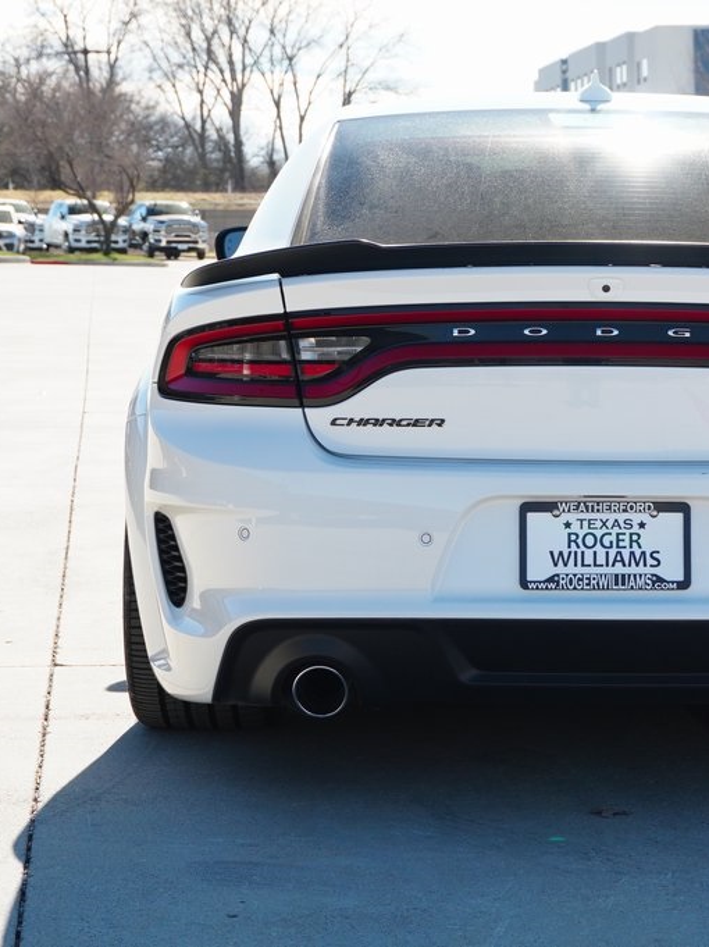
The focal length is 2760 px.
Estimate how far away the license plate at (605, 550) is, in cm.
506.0
